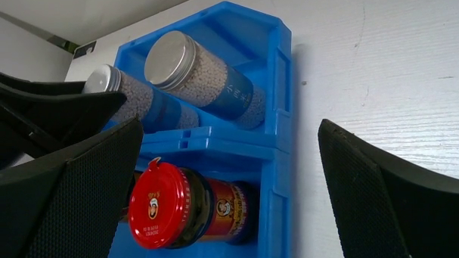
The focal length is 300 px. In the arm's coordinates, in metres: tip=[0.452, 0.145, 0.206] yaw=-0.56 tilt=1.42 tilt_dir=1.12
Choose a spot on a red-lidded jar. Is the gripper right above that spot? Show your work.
Red-lidded jar: at (178, 209)
Going straight down, the gripper lands at: (350, 187)
Offset right in the picture ≈ -0.089 m
Offset up in the picture ≈ -0.027 m
Picture right, in the arm's axes = (cos(yaw), sin(yaw)) = (cos(-0.56), sin(-0.56)) = (0.847, -0.531)
Picture up, in the arm's axes = (-sin(yaw), cos(yaw)) = (0.531, 0.847)
Move = offset right × picture right + offset up × picture up = -0.089 × (0.847, -0.531) + (-0.027) × (0.531, 0.847) = (-0.090, 0.024) m
New position = tip + move = (0.452, 0.145) + (-0.090, 0.024) = (0.362, 0.169) m
Length of the move = √((-0.090)² + 0.024²) = 0.093 m
Lined up (within 0.02 m)? 0.093 ≥ 0.02, so no
